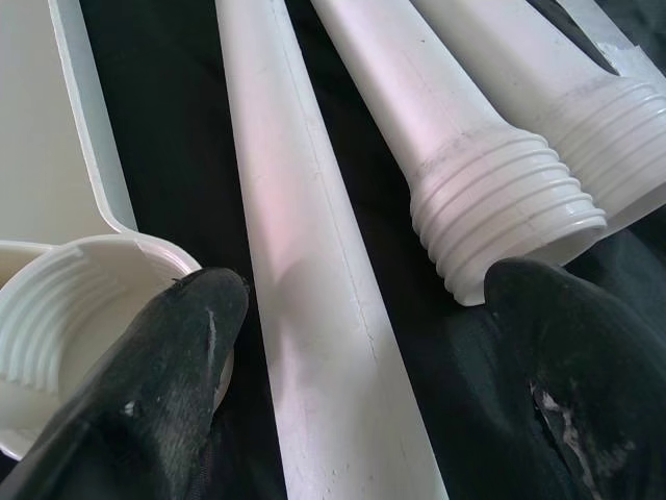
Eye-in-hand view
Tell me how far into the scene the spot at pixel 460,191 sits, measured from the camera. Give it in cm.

12.1 centimetres.

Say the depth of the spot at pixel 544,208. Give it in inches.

4.3 inches.

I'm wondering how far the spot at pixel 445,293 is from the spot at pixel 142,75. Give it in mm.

162 millimetres.

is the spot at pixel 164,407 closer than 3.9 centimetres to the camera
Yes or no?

No.

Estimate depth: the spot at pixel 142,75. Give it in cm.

19.0 centimetres.

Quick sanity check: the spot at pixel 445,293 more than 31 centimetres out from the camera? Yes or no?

No.

